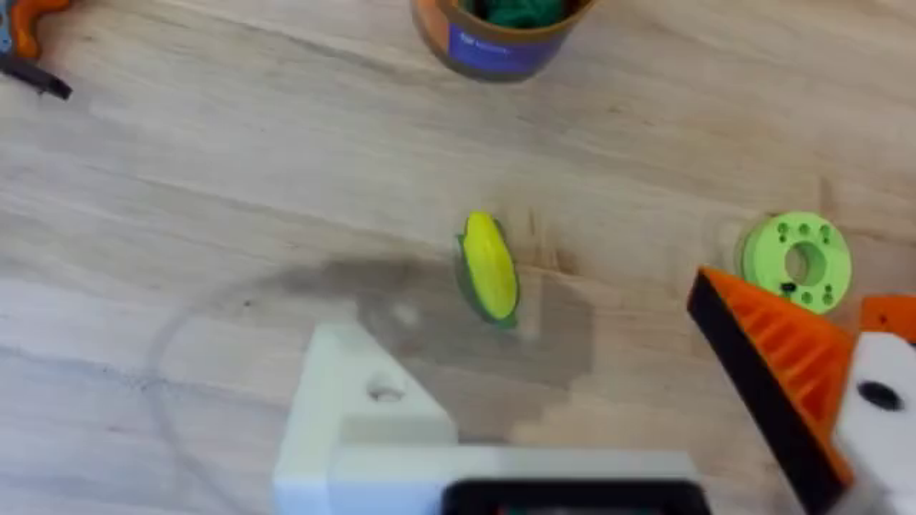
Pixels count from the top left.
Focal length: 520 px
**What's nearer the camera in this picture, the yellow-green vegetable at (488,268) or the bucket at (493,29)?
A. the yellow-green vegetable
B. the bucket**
B

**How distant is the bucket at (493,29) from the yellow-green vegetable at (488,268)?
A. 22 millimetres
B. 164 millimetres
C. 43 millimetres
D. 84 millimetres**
B

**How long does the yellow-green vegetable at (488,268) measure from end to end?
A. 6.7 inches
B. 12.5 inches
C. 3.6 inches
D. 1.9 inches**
C

